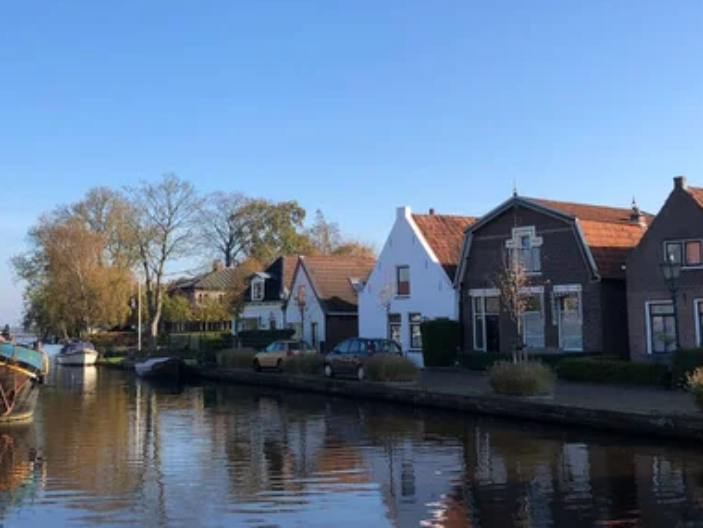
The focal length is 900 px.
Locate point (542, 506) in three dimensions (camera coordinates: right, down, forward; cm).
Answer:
(262, 333, 1273)

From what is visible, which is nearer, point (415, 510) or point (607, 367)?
point (415, 510)

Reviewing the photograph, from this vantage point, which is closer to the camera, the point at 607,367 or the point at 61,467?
the point at 61,467

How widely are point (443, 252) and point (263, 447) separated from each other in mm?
23391

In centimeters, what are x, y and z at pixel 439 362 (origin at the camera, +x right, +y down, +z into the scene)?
(372, 416, 3890)

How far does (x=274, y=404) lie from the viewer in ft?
101

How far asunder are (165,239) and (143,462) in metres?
49.8

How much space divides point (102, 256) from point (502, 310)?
139 ft

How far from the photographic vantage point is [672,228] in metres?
30.8

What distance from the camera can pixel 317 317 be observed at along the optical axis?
51043mm

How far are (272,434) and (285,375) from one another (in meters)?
15.6

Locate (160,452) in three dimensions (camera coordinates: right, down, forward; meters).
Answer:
(-3.96, 3.90, 18.70)

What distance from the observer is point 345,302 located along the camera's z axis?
167ft

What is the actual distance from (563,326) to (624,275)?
2988mm

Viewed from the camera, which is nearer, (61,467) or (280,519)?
(280,519)

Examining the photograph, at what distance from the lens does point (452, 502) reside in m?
13.1

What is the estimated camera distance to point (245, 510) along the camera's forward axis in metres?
12.6

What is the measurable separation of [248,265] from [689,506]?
201 feet

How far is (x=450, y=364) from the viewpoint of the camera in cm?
3880

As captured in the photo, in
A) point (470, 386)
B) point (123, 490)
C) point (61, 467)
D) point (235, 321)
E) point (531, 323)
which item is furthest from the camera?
point (235, 321)

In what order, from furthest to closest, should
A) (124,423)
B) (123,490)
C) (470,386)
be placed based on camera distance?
(470,386) → (124,423) → (123,490)

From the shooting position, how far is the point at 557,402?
2295cm

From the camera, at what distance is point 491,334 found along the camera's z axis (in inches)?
1495
